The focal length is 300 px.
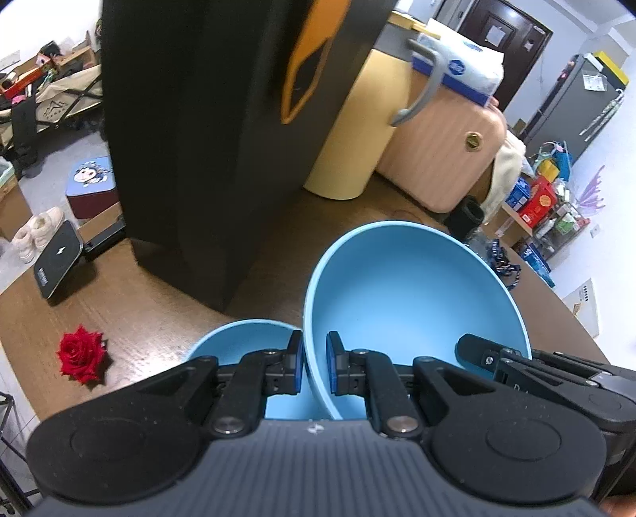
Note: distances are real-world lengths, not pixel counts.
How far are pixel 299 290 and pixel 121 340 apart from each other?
0.743ft

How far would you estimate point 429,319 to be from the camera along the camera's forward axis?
8.18 inches

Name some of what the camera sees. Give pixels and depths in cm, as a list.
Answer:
- black bag [207,131]: 14.9 cm
- worktop [131,302]: 29.7 cm

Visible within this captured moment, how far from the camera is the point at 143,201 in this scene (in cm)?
21.7

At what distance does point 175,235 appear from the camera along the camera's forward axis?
23.8cm

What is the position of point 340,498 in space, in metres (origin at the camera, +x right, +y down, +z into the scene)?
(0.004, 0.039, 0.039)

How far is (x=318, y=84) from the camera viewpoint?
0.666 feet

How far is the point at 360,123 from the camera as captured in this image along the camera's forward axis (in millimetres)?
378

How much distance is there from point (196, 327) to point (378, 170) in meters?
0.44

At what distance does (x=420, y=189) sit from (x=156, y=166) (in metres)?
0.48

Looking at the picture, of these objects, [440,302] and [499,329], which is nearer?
[499,329]

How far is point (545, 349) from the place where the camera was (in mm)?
466

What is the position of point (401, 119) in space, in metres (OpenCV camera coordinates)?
(0.115, -0.202, 0.360)

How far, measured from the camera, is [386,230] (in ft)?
0.59

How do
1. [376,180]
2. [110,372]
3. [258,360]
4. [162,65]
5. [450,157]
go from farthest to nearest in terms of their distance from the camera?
1. [376,180]
2. [450,157]
3. [110,372]
4. [162,65]
5. [258,360]

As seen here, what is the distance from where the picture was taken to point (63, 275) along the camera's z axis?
247 millimetres

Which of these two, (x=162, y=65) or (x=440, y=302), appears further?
(x=440, y=302)

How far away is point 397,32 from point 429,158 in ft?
0.81
